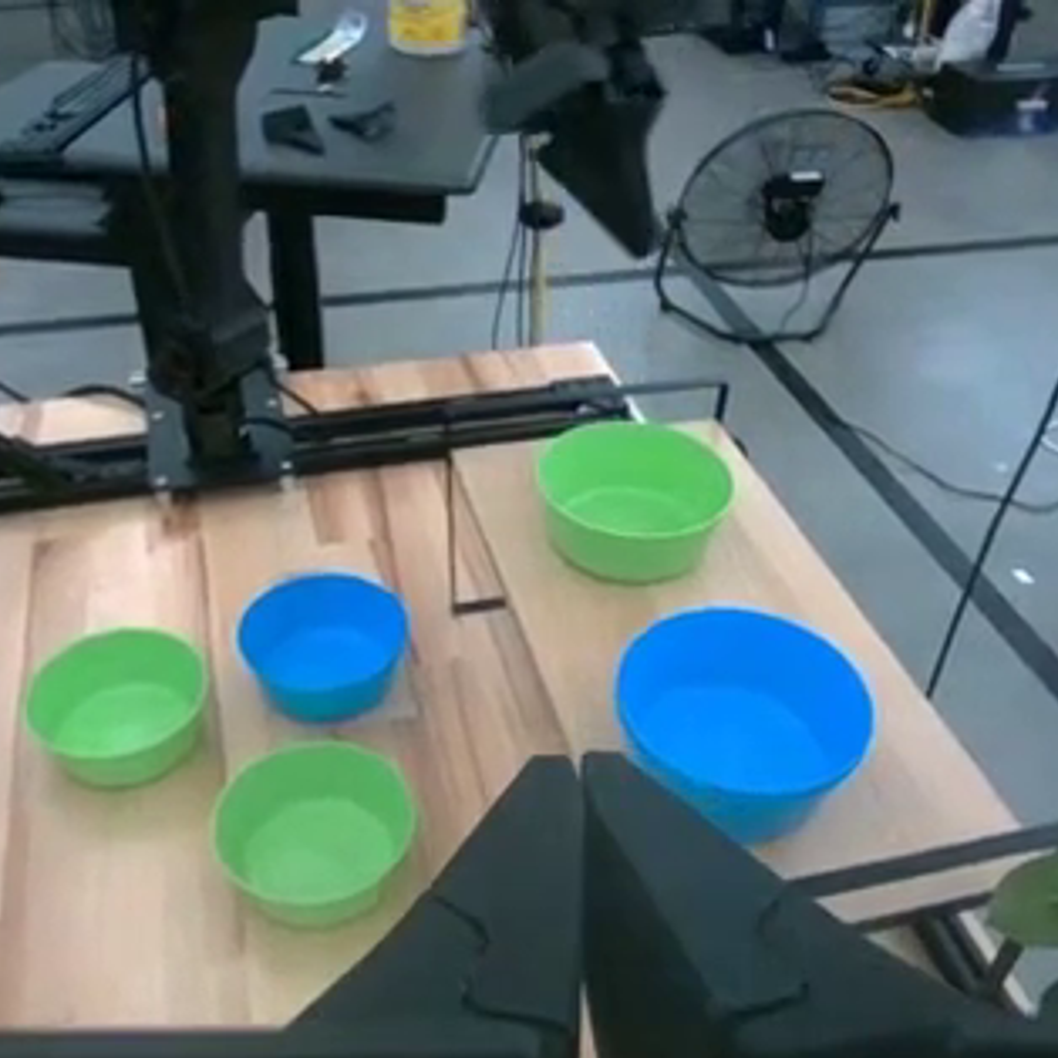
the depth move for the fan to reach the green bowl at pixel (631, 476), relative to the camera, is closer
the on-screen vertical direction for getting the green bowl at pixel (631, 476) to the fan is up
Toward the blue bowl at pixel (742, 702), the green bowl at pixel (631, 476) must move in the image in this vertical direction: down.
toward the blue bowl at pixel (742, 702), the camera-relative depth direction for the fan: closer
